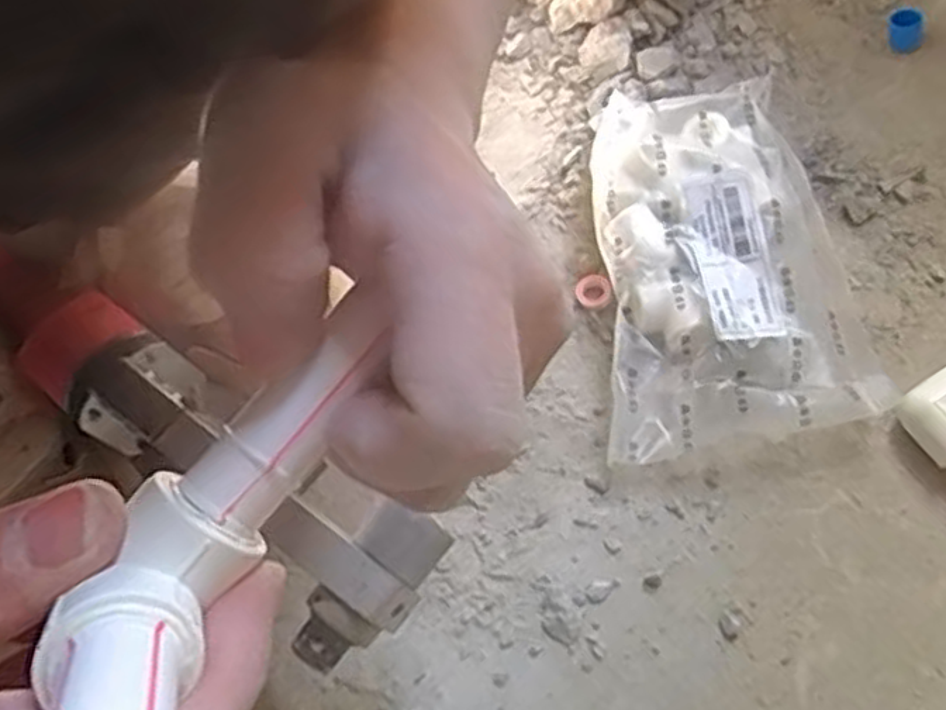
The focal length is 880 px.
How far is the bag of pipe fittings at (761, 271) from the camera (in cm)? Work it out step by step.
Opposite edges: (744, 81), (742, 442)
Actual size ≈ 20.7 cm
Size in pixels = √((744 - 742)² + (442 - 81)²) = 361 px
Distance = focal length × actual size / size in pixels = 880 × 20.7 / 361 = 50.5 cm
